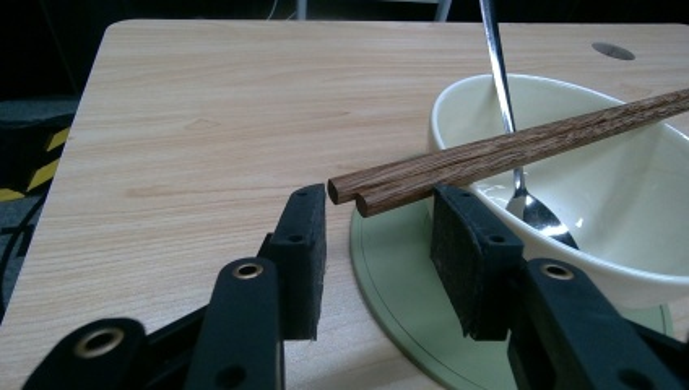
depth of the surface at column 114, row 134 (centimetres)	21
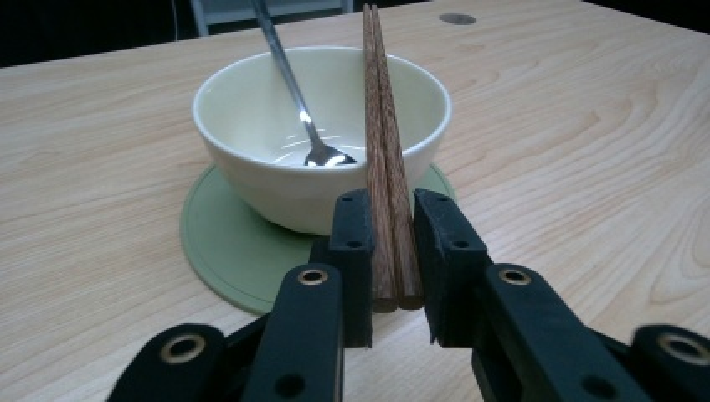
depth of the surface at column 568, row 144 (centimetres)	27
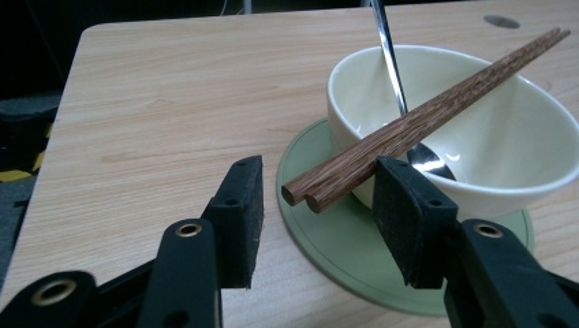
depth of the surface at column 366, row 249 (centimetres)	16
